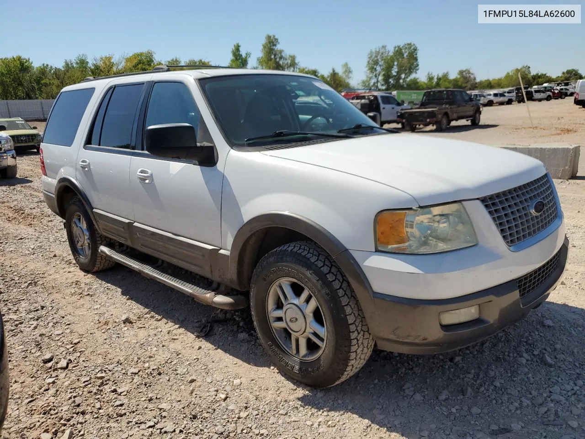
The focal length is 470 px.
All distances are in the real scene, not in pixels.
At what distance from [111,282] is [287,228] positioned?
2.96 m

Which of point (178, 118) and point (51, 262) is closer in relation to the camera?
point (178, 118)

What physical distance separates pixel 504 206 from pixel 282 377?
1.77 m

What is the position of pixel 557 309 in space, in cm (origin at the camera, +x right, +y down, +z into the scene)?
(215, 73, 379)

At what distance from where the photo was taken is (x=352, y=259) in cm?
248

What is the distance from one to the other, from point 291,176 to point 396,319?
1013mm

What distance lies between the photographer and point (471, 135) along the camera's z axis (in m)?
20.8

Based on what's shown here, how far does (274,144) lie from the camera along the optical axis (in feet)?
10.7

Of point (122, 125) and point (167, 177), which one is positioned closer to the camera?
point (167, 177)

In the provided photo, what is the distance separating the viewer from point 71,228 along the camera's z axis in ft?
17.6

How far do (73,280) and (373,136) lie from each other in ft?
11.9

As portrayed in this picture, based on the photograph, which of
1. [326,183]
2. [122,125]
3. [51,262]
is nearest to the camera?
[326,183]

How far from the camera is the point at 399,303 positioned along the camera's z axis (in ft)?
7.80

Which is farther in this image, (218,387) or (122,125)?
(122,125)

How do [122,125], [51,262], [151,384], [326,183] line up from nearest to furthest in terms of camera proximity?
[326,183] → [151,384] → [122,125] → [51,262]

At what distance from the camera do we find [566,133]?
1875 centimetres

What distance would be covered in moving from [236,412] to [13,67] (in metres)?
64.3

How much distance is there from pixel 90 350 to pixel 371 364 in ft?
7.03

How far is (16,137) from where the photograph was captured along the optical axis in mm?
17812

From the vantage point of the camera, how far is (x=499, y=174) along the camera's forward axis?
266cm

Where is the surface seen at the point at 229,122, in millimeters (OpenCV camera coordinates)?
(-453, -699, 3357)

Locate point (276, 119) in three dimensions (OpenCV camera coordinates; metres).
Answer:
(-0.12, -0.77, 3.57)

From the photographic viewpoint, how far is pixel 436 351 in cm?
248
